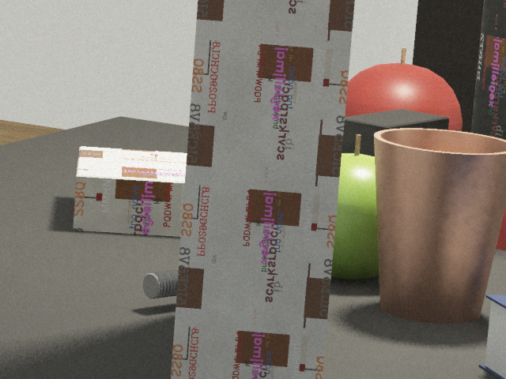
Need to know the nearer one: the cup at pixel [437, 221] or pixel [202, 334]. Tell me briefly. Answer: Going with pixel [202, 334].
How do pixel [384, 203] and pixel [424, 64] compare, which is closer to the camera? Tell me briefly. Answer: Pixel [384, 203], I think.
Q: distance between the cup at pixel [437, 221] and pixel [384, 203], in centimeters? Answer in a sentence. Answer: The distance is about 2.8 cm.
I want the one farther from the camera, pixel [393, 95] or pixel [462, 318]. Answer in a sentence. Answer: I think pixel [393, 95].
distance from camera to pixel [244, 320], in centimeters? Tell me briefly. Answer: Roughly 74.4 cm from the viewpoint.
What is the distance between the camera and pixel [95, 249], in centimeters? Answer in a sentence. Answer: It's 105.9 cm away.
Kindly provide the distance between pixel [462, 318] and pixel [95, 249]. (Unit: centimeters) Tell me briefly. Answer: Approximately 20.1 cm.
